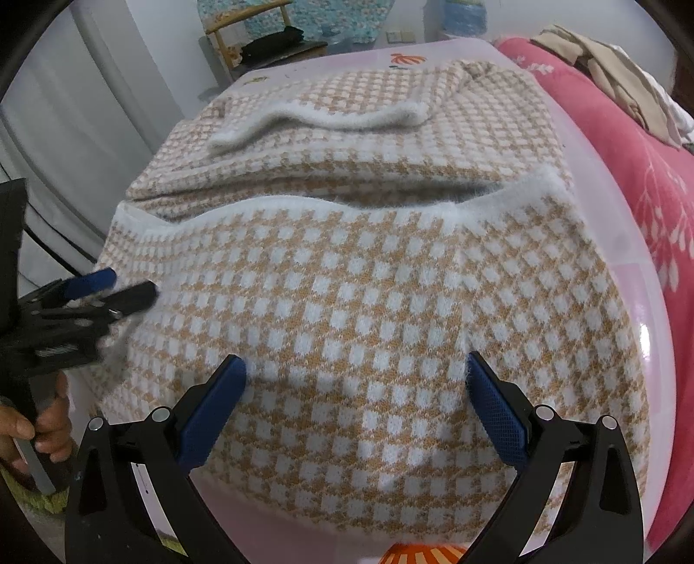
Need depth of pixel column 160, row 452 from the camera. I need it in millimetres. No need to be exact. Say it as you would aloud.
Forty-four millimetres
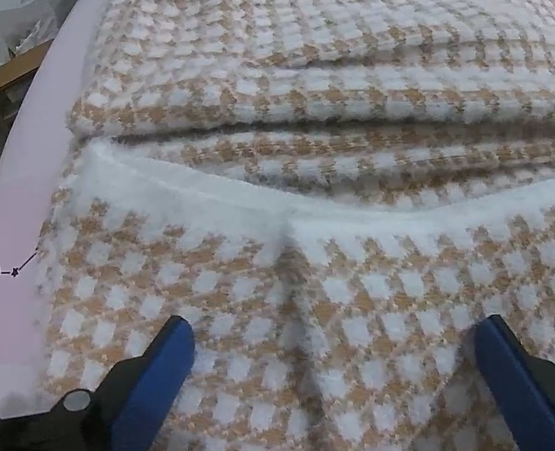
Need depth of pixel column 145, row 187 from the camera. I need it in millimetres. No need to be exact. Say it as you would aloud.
One hundred fourteen millimetres
